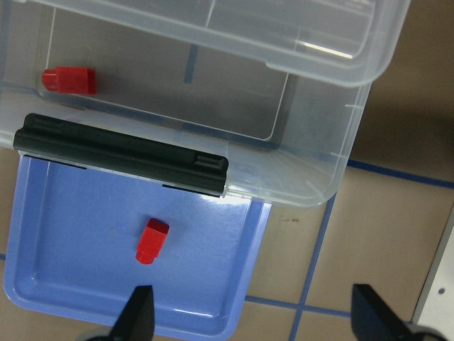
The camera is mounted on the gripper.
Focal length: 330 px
<question>I'd like to know the width of the red block at (x=153, y=236).</question>
<answer>31 mm.</answer>
<question>Where along the depth axis is the red block at (x=153, y=236), counting from the camera?</question>
<answer>447 mm.</answer>
<question>Estimate the actual length of the red block at (x=153, y=236).</question>
<answer>62 mm.</answer>
